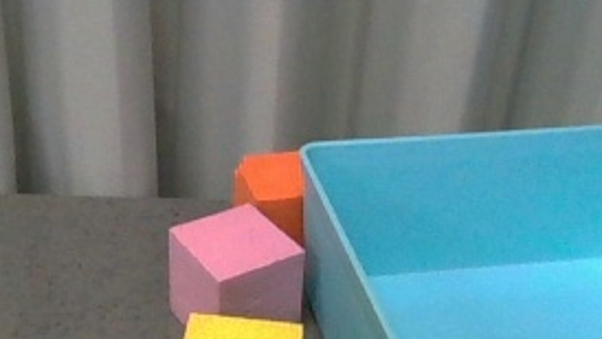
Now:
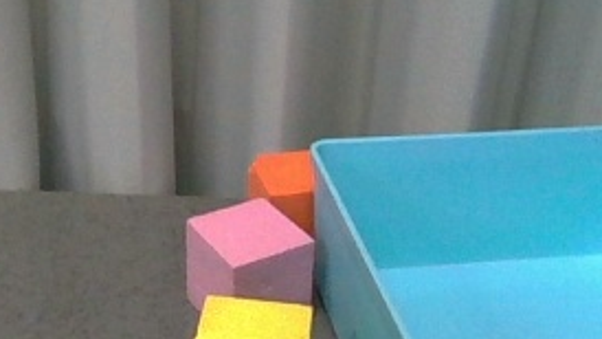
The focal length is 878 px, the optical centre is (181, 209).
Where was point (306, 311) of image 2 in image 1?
[296, 329]
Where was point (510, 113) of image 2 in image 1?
[507, 107]
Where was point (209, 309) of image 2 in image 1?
[194, 329]
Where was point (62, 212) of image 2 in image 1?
[39, 217]
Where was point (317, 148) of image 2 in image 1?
[306, 151]
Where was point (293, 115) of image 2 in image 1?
[282, 112]
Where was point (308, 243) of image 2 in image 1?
[298, 253]
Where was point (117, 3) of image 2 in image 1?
out of view
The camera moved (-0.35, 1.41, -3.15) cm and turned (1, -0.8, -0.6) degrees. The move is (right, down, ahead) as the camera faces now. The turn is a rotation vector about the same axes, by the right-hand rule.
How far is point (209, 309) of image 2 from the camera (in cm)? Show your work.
In image 1: (194, 329)
Lens distortion: small
Corrected for the turn = (194, 329) rotated by (-1, 0.8, 0.6) degrees = (205, 345)
Shift in y = 345 − 309 = 36 px
Pixels from centre = 345 − 209 = 136 px
Depth = (focal length × move down − pixels from centre × move ahead) ÷ shift = (878 × 1.41 − 136 × (-3.15)) ÷ 36 = (1237.98 − (-428.4)) ÷ 36 = 1666.38 ÷ 36 = 46.3 cm
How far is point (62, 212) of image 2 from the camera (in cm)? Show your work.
In image 1: (39, 217)
Lens distortion: small
Corrected for the turn = (39, 217) rotated by (-1, 0.8, 0.6) degrees = (51, 231)
Shift in y = 231 − 212 = 19 px
Pixels from centre = 231 − 209 = 22 px
Depth = (focal length × move down − pixels from centre × move ahead) ÷ shift = (878 × 1.41 − 22 × (-3.15)) ÷ 19 = (1237.98 − (-69.3)) ÷ 19 = 1307.28 ÷ 19 = 68.8 cm
